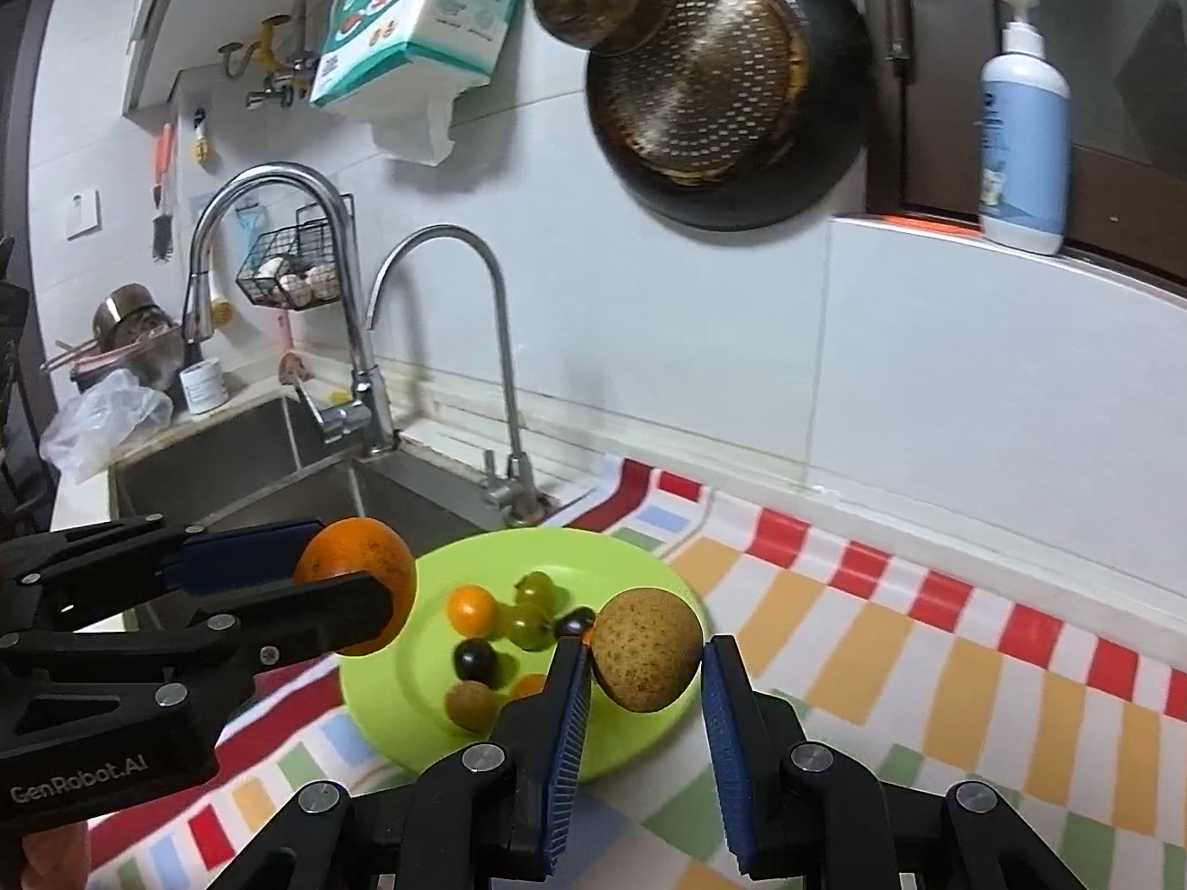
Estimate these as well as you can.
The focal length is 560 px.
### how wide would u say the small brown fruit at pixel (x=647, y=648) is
~0.025 metres

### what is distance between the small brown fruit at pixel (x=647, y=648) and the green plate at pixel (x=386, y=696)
~0.232 metres

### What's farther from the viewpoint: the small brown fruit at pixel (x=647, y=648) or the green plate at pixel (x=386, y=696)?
the green plate

